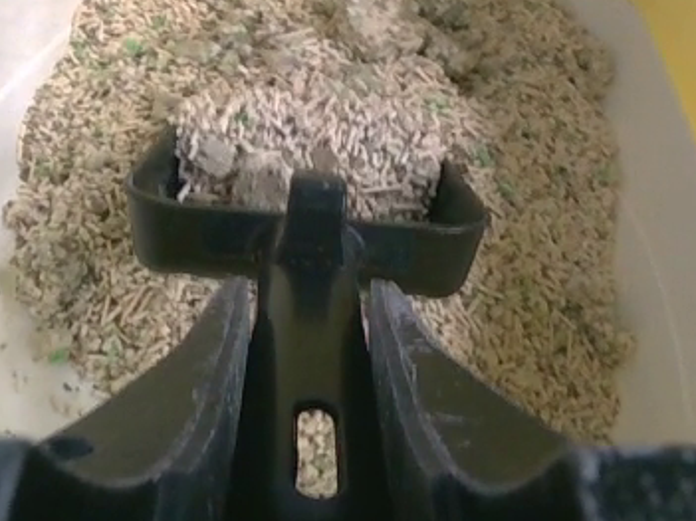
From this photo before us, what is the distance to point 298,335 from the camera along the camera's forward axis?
0.123 m

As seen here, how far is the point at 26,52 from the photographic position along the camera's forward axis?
0.307 meters

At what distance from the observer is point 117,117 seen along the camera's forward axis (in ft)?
1.009

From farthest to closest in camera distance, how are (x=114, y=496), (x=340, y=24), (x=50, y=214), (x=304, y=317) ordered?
(x=340, y=24), (x=50, y=214), (x=304, y=317), (x=114, y=496)

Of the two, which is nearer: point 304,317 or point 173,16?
point 304,317

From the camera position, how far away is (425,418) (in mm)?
87

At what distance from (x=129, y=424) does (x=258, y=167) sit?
0.521 ft

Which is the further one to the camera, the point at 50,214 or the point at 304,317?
the point at 50,214

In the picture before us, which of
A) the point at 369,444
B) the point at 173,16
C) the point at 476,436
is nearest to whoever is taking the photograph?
the point at 476,436

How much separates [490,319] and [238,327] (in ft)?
0.635

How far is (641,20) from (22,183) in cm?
26.5

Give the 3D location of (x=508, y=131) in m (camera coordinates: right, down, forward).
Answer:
(0.066, -0.053, 0.319)

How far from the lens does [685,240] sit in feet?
0.921

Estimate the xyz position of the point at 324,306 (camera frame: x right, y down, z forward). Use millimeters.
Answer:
(-4, 7, 132)

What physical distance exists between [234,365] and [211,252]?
8.4 cm

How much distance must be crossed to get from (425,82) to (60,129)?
0.149 meters

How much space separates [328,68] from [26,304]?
0.444 feet

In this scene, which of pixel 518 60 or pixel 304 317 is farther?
pixel 518 60

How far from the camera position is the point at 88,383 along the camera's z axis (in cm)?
26.4

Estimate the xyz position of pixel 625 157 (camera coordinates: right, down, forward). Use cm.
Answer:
(11.9, -4.4, 33.1)

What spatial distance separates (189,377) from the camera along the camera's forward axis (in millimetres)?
95

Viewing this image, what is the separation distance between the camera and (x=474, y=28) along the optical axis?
1.160ft

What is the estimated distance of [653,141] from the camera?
0.313 meters
